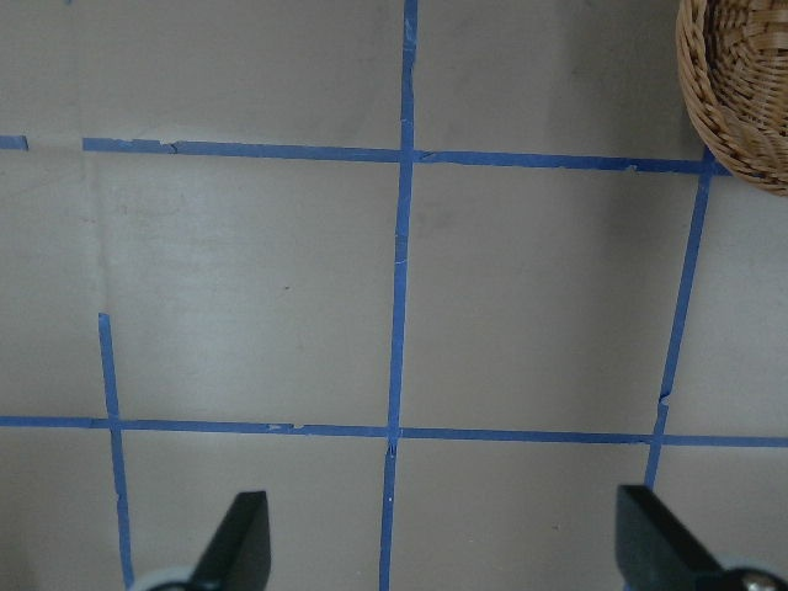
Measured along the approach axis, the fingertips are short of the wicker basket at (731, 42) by 28 centimeters.
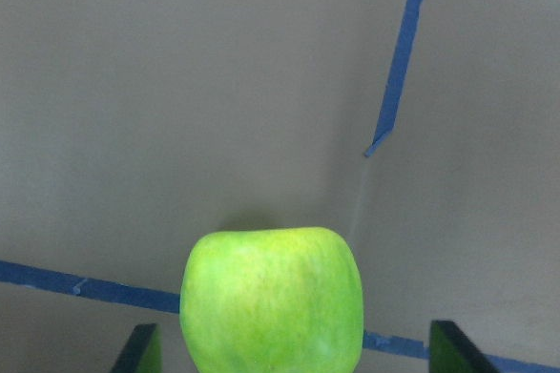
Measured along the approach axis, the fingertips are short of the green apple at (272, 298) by 2 centimeters.
